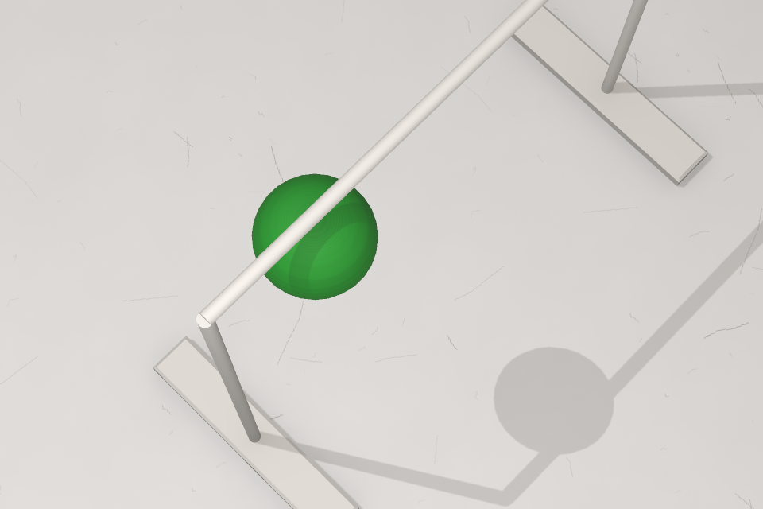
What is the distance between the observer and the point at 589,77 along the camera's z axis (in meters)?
1.144

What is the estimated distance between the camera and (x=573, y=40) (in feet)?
3.778

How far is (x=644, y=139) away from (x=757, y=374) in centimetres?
17.4

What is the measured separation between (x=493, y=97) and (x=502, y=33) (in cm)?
36.6

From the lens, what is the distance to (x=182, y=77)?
1.155 meters

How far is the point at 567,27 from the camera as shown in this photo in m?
1.155

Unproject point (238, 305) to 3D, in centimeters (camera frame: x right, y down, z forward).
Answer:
(-9.6, 3.4, 111.3)

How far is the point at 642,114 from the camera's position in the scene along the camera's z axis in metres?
1.138

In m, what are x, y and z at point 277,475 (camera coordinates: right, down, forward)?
(-0.067, 0.142, 1.071)

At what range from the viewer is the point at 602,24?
45.97 inches

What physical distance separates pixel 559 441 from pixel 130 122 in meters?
0.362

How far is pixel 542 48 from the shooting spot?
3.772ft

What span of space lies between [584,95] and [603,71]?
0.071 ft

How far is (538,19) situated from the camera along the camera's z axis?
45.49 inches

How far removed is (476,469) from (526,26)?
307 mm

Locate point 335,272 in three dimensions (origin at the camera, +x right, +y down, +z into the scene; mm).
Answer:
(-21, 8, 785)

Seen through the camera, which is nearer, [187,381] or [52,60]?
[187,381]

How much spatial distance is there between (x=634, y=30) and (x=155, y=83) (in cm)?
33.5

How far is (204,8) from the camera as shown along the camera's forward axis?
1.169 meters
